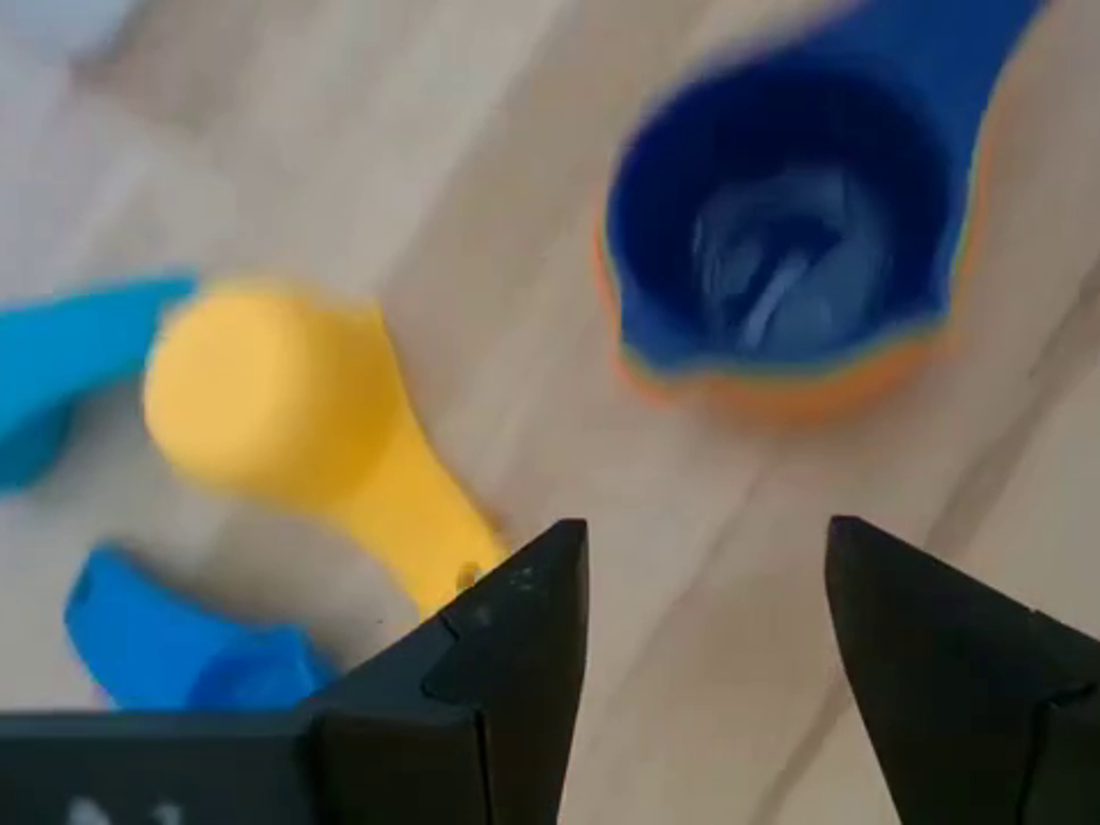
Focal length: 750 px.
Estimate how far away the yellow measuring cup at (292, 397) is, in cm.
21.4
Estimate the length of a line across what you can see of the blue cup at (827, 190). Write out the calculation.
Actual span ≈ 7.7 cm
Opposite edges: (635, 137), (970, 231)
Apparent span = √((970 − 635)² + (231 − 137)²) = 348 px
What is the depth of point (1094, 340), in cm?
19.6
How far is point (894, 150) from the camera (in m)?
0.168
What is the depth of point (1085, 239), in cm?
20.2
